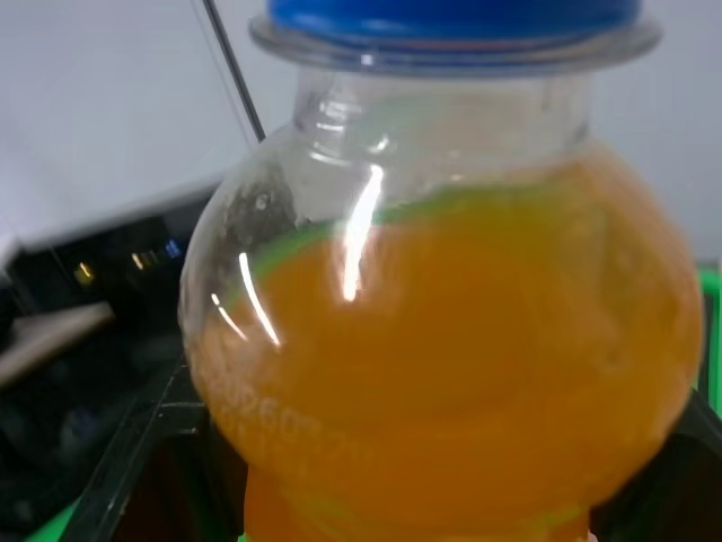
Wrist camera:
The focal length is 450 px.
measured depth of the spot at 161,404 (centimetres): 6.3
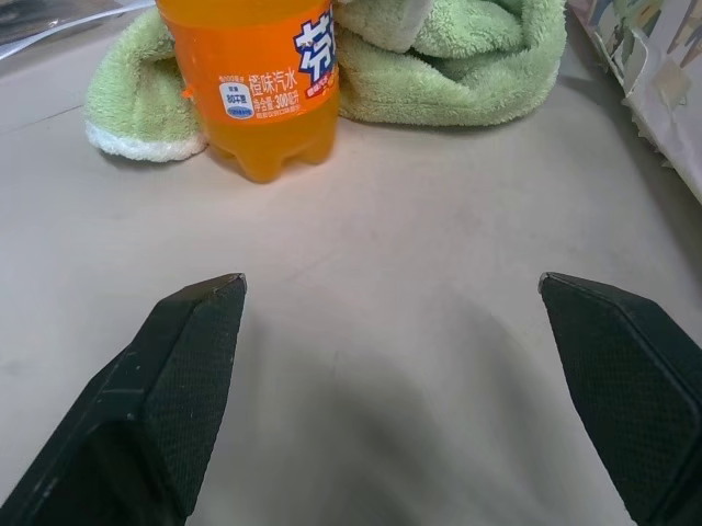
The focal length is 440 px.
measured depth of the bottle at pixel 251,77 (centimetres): 14.0
